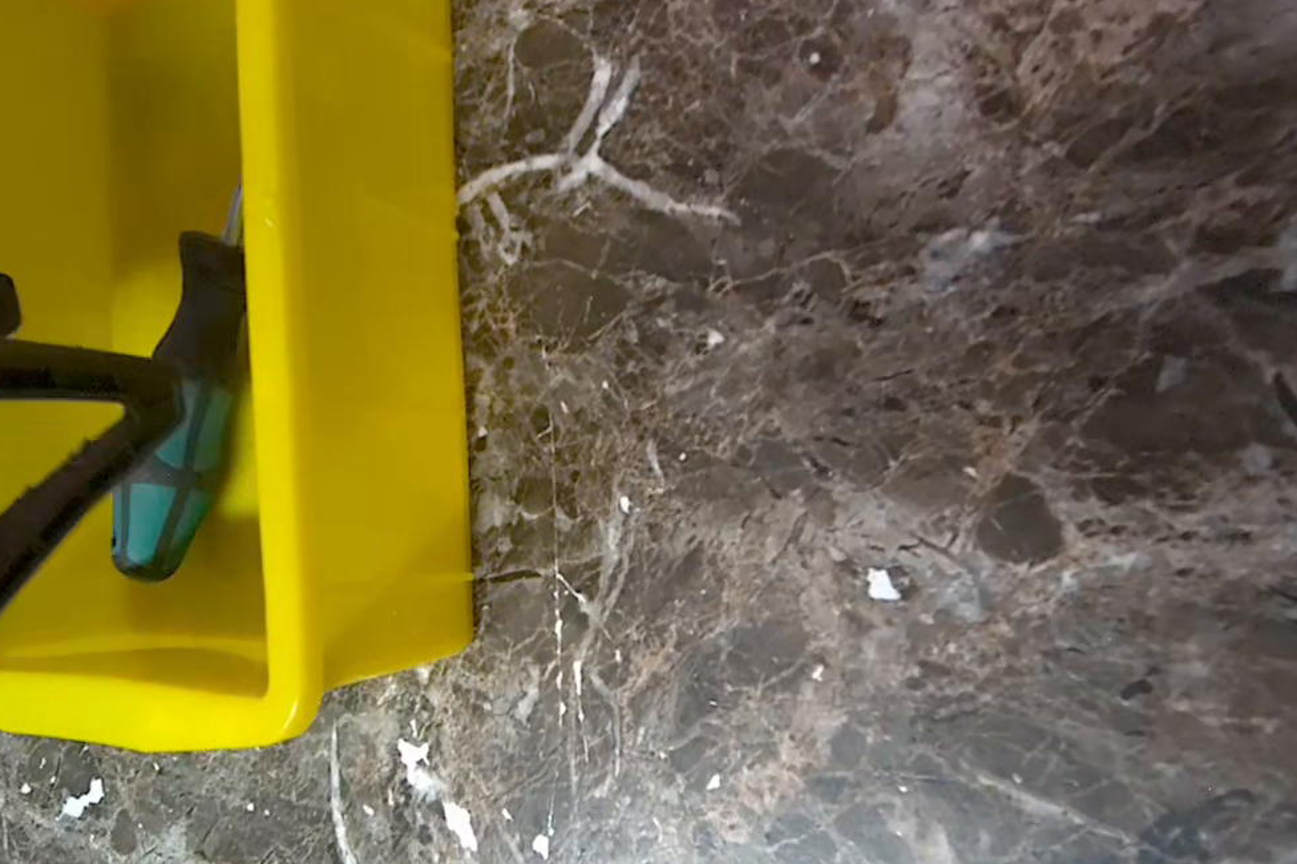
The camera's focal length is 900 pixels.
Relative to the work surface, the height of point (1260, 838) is 0.0cm.
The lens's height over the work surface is 20.6cm.
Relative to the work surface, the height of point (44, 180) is 3.7cm.
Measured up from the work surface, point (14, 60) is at 4.6cm.
